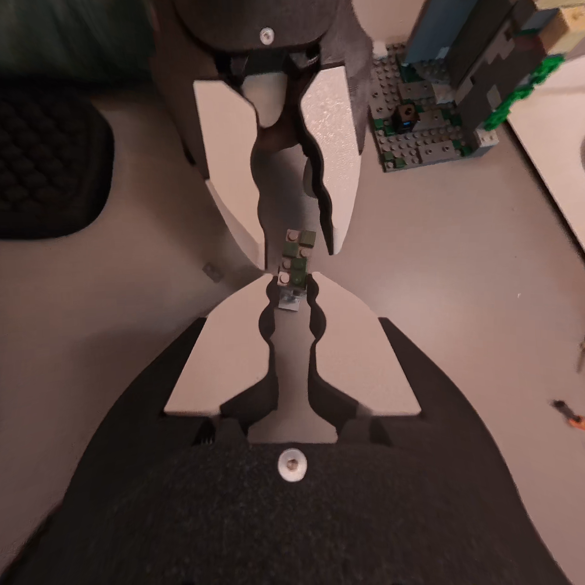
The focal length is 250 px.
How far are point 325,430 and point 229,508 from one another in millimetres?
161

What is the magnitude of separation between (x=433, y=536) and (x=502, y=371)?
0.710ft

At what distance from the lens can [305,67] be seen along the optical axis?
11.8cm

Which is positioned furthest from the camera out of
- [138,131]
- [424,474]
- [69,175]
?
[138,131]

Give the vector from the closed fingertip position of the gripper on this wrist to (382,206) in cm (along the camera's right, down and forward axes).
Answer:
(7.9, -6.7, 7.2)

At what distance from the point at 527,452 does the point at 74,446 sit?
33.9 cm

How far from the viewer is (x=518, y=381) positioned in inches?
7.77

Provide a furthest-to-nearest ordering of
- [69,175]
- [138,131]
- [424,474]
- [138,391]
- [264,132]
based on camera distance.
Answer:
[138,131], [69,175], [264,132], [138,391], [424,474]

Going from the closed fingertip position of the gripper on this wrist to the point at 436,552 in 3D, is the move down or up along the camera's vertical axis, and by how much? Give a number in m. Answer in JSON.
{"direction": "down", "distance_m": 0.050}

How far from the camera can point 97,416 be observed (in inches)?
7.09

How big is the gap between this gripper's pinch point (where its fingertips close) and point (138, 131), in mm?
204

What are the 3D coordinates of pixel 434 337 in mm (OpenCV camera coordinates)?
(115, 37, 200)

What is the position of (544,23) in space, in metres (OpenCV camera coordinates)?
(0.156, -0.168, 0.153)

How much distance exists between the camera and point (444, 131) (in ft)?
0.73

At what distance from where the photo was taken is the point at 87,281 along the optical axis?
195 millimetres

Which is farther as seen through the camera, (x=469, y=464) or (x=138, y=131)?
(x=138, y=131)

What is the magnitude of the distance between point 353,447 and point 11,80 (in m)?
0.34

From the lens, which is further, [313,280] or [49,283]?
[49,283]

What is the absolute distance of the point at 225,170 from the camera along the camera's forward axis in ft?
0.40

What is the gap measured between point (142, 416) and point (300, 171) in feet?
0.70

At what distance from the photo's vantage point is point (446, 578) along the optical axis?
0.121ft

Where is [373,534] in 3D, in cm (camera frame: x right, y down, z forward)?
(1.4, 4.0, 4.1)

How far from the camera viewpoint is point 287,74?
0.13 meters

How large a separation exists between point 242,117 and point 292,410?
0.618 ft

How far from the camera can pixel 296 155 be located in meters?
0.22

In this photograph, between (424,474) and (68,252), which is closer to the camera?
(424,474)

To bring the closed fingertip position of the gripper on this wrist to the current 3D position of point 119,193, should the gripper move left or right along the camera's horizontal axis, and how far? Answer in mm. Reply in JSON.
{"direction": "left", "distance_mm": 146}
